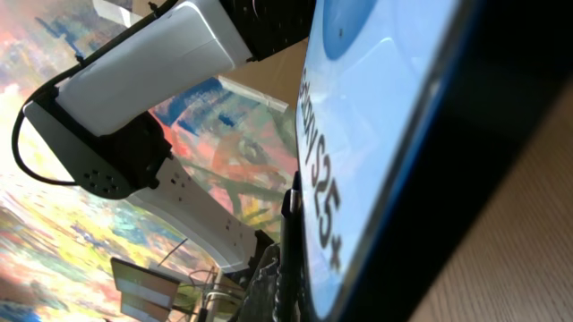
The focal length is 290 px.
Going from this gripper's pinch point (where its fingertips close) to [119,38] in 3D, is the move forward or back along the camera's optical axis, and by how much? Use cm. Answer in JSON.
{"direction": "forward", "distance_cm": 12.6}

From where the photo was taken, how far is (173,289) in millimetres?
1566

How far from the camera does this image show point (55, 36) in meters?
0.876

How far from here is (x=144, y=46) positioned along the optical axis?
207 millimetres

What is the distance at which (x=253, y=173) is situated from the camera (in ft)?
3.789

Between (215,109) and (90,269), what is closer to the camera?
(215,109)

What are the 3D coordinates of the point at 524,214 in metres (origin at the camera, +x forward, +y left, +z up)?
(0.237, -0.198, -0.045)

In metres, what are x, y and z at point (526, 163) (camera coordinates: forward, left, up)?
(0.250, -0.211, -0.003)

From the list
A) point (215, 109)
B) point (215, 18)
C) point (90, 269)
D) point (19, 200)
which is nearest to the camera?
point (215, 18)

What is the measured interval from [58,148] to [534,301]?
40.8 cm

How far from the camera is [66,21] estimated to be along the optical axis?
0.844 meters

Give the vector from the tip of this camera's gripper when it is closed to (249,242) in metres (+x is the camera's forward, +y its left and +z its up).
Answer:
(0.336, 0.051, -0.089)

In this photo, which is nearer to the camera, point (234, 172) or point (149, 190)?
point (149, 190)

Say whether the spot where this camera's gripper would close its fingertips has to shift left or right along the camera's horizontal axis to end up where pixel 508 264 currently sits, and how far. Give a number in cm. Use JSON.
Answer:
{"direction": "right", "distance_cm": 18.4}

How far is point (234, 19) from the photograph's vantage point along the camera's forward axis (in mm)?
186

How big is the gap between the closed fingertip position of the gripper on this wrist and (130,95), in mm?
211

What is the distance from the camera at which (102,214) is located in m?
1.483

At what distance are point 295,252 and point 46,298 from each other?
3.172 metres

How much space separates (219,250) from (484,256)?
30.7 cm

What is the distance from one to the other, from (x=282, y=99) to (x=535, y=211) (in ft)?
2.436

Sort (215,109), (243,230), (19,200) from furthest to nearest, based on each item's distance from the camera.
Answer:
(19,200) > (215,109) > (243,230)

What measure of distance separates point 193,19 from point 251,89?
71.6cm

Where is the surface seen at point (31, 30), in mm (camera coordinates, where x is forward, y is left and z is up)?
(873, 764, 391)

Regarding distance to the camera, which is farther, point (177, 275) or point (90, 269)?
point (90, 269)

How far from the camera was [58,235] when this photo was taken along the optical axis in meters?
1.682

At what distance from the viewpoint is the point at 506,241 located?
9.52 inches

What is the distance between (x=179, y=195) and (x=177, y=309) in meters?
1.978
